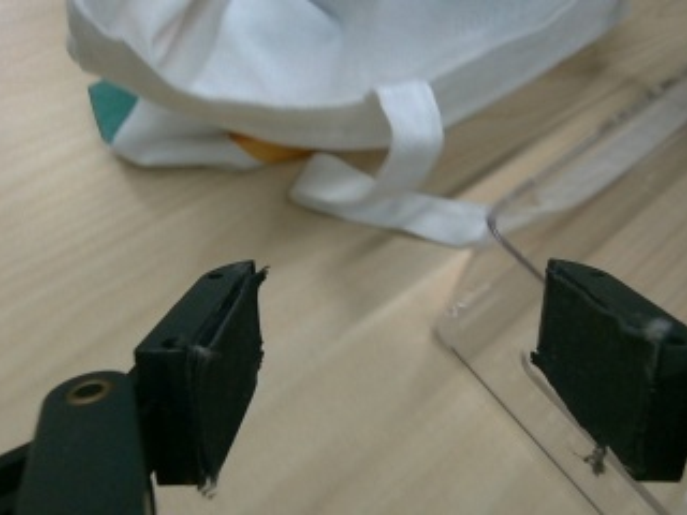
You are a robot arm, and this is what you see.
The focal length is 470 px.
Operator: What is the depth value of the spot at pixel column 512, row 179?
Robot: 25 cm.
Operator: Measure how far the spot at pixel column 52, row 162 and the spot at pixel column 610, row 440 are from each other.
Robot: 26 cm.
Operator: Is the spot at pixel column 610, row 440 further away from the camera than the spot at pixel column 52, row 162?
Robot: No.
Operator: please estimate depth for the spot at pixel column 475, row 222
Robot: 23 cm.
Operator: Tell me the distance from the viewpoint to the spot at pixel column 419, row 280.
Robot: 21 cm.
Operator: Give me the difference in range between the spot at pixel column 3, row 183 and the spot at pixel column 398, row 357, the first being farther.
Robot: 3 cm.
